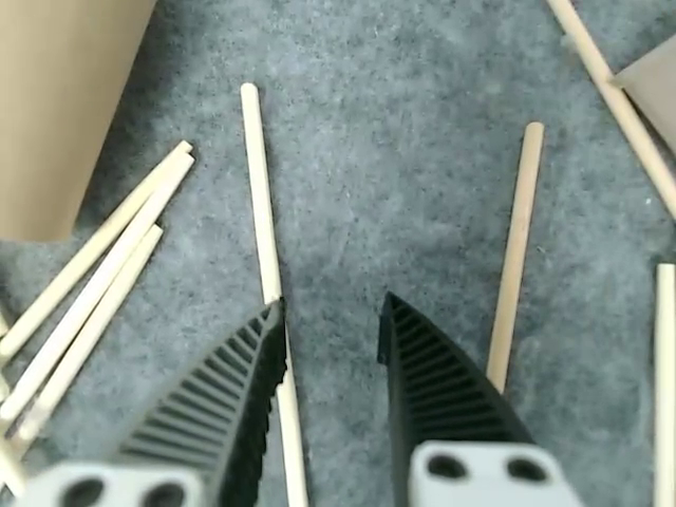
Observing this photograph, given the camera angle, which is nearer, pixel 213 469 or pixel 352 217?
pixel 213 469

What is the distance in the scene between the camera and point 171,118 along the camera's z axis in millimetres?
161

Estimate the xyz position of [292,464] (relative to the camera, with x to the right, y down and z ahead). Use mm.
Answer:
(-12, 70, 159)

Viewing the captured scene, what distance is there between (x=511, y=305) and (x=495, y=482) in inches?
3.79

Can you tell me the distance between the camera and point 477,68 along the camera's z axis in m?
0.158

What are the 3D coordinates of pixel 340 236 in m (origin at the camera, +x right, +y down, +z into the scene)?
(0.004, -0.005, 0.161)

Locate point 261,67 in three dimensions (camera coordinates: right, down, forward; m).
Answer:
(-0.022, -0.061, 0.159)

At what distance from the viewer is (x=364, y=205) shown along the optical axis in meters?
0.160

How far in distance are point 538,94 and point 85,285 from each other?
0.535 feet

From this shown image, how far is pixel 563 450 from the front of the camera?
0.530 feet

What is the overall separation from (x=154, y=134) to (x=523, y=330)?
0.456ft

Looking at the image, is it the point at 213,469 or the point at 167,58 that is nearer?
the point at 213,469

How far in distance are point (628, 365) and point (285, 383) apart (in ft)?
0.376

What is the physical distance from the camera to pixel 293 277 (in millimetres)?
161

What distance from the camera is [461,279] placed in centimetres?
16.1

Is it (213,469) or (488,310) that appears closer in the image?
(213,469)

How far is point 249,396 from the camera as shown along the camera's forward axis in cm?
9.5

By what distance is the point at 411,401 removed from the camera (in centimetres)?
9.2

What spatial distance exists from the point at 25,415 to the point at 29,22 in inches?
4.78

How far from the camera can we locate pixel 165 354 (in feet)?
0.533
